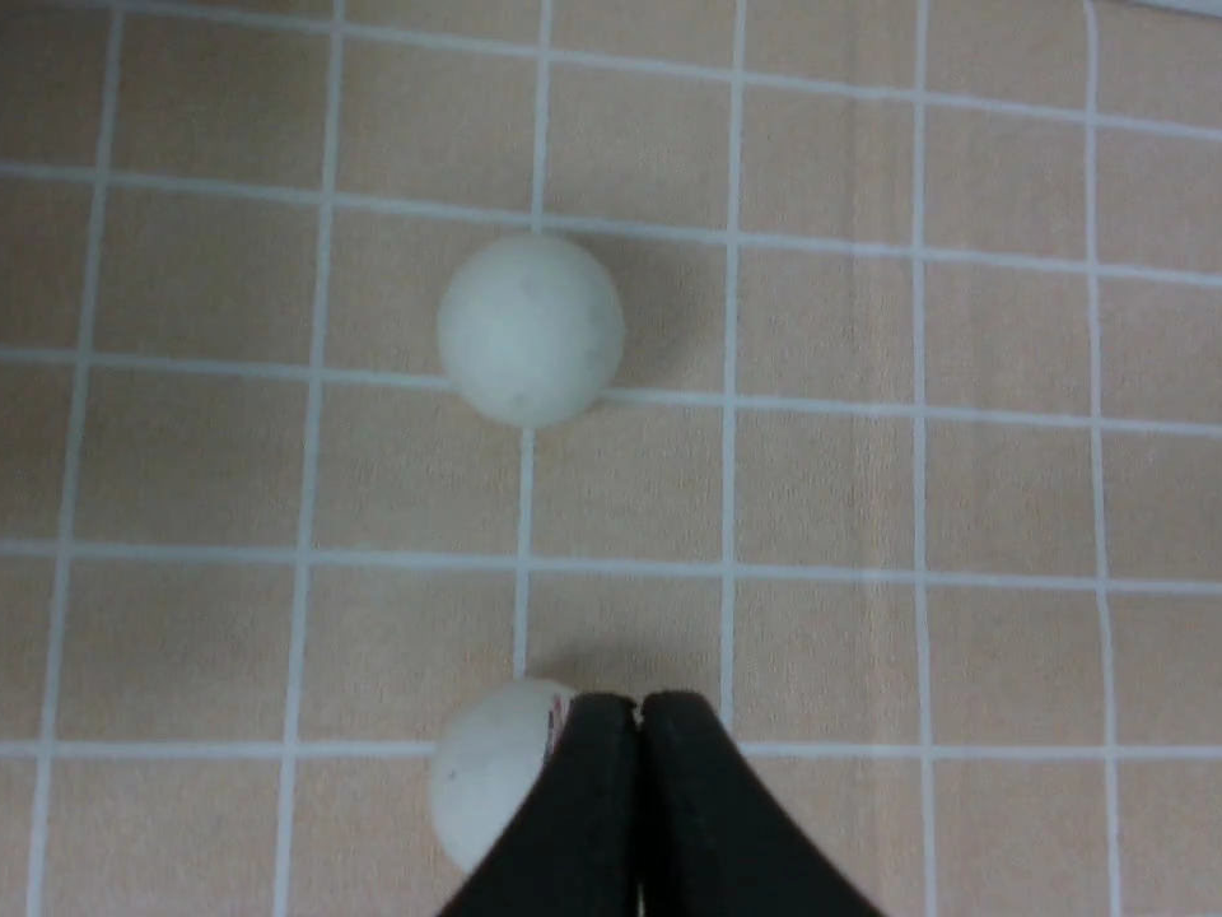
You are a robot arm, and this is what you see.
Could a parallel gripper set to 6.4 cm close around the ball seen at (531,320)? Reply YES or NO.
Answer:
YES.
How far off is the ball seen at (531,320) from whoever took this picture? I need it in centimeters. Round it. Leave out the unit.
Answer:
23
